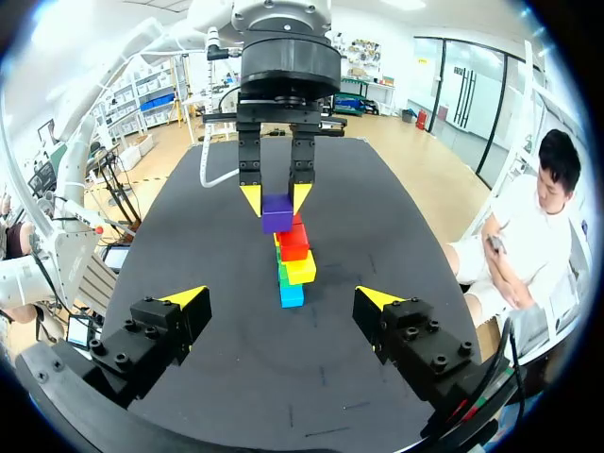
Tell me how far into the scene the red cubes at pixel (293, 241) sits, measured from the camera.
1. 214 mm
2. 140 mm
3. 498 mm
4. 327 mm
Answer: 1
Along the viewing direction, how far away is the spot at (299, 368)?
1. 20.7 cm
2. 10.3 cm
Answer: 1
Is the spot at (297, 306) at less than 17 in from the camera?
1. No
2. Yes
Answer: 2
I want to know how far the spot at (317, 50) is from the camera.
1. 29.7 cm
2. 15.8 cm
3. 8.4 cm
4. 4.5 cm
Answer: 3
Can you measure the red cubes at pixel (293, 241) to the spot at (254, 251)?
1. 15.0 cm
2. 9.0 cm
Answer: 1
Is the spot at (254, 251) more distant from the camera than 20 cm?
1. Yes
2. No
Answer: 1
